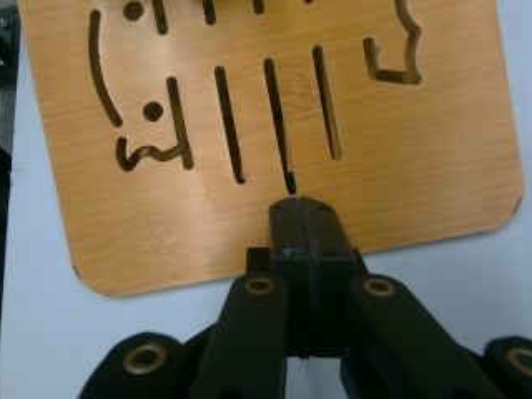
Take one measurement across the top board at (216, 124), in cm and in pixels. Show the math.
Real span: about 14.4 cm
Edge pixels: (50, 151), (505, 78)
Apparent span = sqrt((505 - 50)^2 + (151 - 78)^2) = 461 px
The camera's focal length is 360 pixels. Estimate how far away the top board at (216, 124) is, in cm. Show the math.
Depth = focal length * real span / apparent span = 360 * 14.4 / 461 = 11.2 cm
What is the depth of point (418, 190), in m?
0.108
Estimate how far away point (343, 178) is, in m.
0.110
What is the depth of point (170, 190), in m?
0.112
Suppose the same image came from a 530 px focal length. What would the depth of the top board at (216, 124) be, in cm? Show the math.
Depth = focal length * real span / apparent span = 530 * 14.4 / 461 = 16.6 cm
